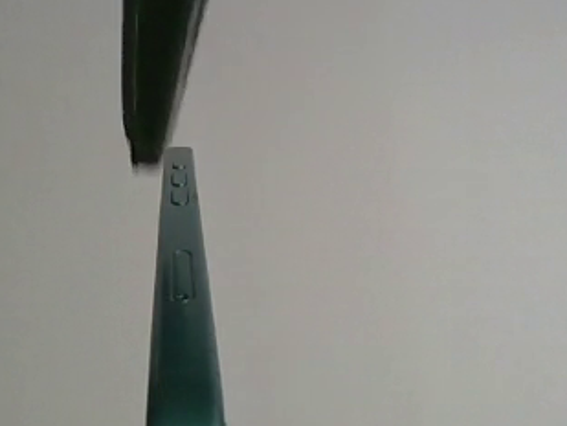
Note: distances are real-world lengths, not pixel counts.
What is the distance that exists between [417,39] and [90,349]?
32.3cm

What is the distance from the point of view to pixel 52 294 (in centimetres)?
50.7

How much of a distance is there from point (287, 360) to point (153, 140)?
16.18 inches

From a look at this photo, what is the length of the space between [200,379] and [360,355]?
44.1cm

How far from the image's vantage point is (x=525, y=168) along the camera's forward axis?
1.732 ft

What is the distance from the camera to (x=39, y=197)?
0.508 metres

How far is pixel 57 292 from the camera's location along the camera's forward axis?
507 mm

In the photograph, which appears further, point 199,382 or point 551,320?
point 551,320

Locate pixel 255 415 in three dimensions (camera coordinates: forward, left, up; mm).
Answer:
(513, 20, -145)

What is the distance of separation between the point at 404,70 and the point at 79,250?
0.266m

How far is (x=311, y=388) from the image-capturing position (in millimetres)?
515

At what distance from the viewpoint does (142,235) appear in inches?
20.15

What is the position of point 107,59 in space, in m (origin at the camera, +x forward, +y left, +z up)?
(0.516, 0.129, 0.113)

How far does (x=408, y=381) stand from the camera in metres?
0.520

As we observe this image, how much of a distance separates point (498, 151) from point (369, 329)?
0.505 ft

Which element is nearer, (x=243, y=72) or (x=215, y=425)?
(x=215, y=425)

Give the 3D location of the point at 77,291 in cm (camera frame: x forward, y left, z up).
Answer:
(50.8, 15.0, -5.7)

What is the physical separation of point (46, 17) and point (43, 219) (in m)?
0.150

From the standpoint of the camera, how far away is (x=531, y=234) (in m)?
0.527

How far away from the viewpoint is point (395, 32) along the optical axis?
1.728 feet

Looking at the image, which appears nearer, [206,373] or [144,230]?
[206,373]
